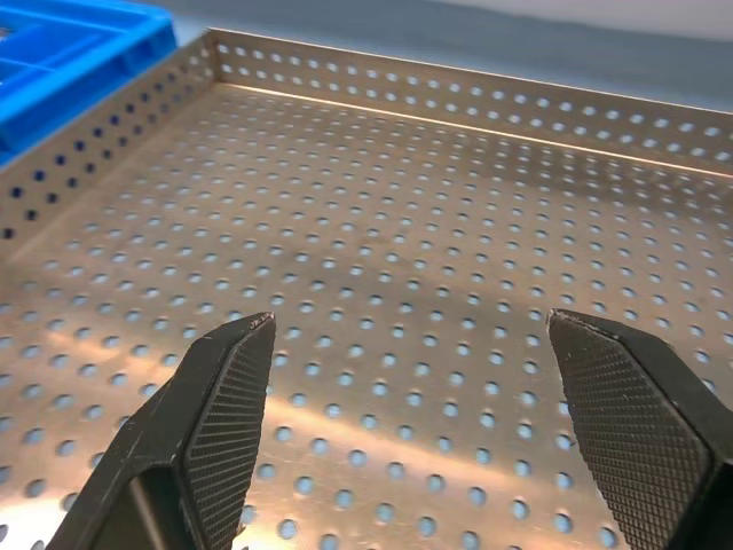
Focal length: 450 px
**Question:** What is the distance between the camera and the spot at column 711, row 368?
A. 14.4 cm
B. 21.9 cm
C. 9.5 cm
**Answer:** B

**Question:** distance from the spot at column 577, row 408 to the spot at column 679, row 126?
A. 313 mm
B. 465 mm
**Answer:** A

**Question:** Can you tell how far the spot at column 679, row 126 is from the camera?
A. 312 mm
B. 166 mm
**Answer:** A

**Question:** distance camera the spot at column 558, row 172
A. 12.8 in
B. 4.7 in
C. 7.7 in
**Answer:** A

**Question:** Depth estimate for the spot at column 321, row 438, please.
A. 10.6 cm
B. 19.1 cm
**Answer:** B

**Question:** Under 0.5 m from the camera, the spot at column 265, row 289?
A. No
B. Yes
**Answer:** B

